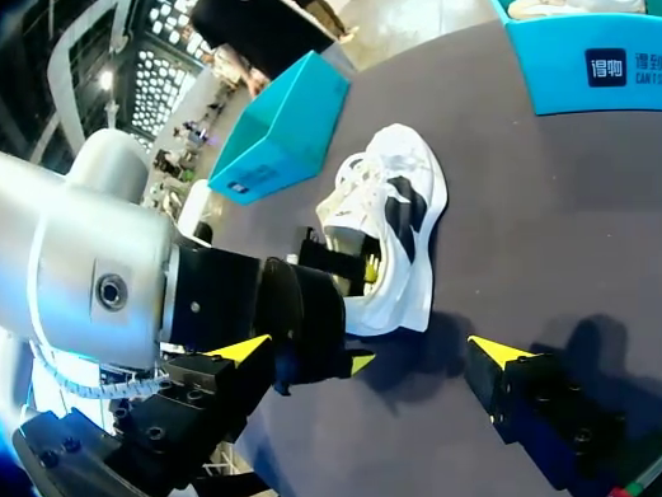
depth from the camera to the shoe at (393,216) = 26 centimetres
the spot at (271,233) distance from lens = 60 centimetres
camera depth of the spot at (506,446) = 16 centimetres
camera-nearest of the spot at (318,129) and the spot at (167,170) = The spot at (318,129)
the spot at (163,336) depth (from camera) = 13 centimetres
